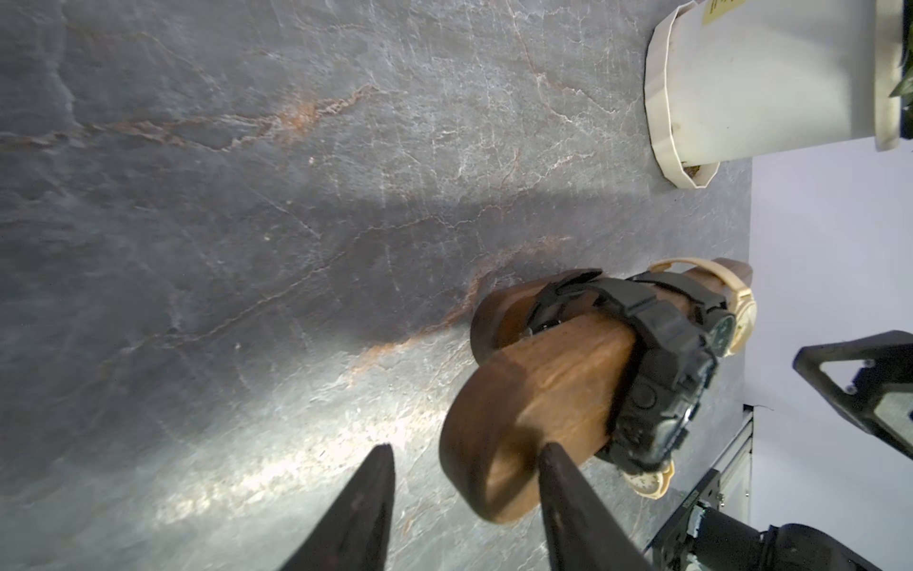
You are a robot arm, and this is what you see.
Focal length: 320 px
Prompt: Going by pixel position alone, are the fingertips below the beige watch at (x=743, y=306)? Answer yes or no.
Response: yes

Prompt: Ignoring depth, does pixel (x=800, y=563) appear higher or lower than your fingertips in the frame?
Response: lower

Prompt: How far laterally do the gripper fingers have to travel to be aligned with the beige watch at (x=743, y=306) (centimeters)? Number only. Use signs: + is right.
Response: 15.6

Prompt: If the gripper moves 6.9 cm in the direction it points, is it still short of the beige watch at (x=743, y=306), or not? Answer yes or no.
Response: yes

